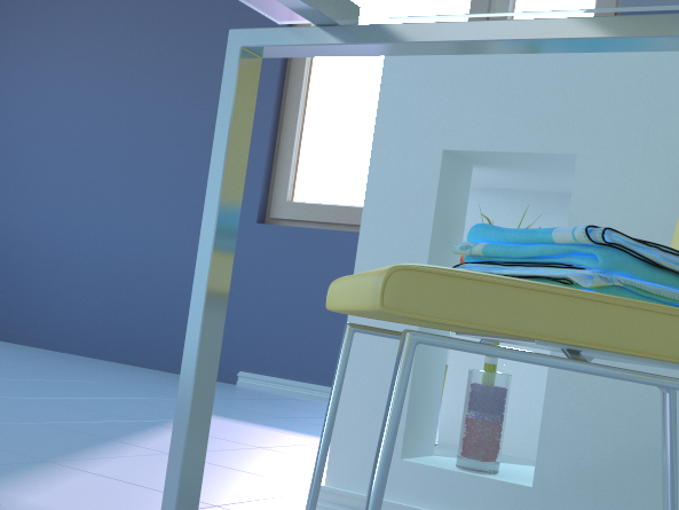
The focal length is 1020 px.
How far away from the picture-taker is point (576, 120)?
1.51 m

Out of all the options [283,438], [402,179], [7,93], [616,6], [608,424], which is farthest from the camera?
[7,93]

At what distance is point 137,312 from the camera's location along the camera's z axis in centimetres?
473

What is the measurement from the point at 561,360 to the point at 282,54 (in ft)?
1.10

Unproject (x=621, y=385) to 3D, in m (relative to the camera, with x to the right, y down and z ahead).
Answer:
(0.40, 0.18, 1.43)

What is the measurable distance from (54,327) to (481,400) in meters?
3.80

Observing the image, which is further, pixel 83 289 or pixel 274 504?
pixel 83 289

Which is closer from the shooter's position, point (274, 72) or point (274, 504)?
point (274, 504)

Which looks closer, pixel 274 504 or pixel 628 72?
pixel 628 72

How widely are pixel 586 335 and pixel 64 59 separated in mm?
4761

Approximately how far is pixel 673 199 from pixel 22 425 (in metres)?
1.52

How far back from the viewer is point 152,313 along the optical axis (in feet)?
15.4

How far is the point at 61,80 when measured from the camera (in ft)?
16.9

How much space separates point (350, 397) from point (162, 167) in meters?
3.30

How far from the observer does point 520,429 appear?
1861 millimetres

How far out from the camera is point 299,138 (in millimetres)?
4498

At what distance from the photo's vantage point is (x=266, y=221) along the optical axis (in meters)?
4.51

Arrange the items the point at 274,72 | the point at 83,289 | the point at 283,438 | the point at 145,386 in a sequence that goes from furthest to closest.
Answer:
the point at 83,289 → the point at 274,72 → the point at 145,386 → the point at 283,438

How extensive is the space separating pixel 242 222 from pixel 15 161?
150 cm

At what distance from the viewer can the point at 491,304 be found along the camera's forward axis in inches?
31.1

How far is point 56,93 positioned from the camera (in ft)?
16.9

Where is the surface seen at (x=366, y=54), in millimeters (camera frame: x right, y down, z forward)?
(21, -157, 806)

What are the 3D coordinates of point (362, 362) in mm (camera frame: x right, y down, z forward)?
(37, 174, 1636)
